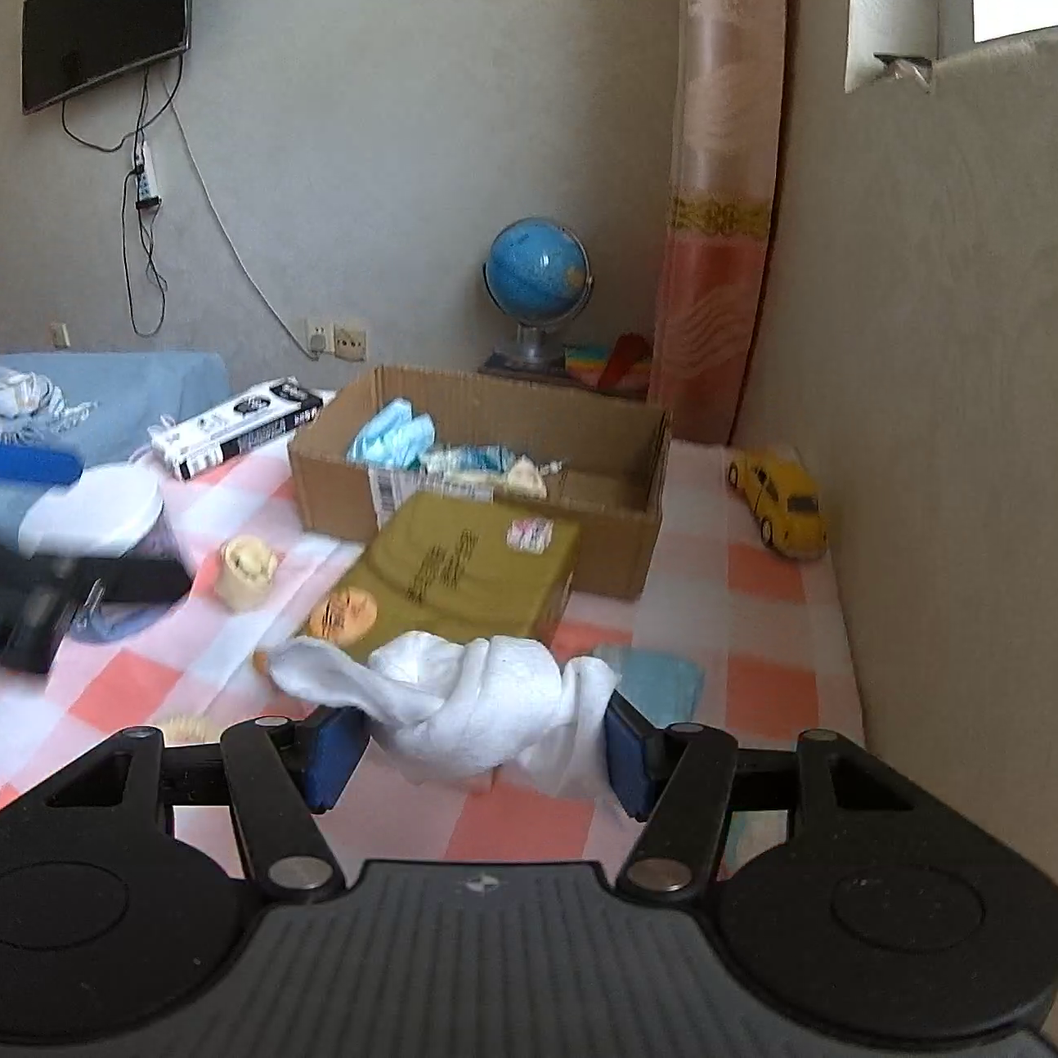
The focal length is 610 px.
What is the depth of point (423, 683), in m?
0.13
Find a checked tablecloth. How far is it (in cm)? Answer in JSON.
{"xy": [773, 697], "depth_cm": 29.6}
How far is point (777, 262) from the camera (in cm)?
69.1
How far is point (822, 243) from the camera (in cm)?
48.6
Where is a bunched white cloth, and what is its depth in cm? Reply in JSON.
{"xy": [478, 697], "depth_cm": 11.9}
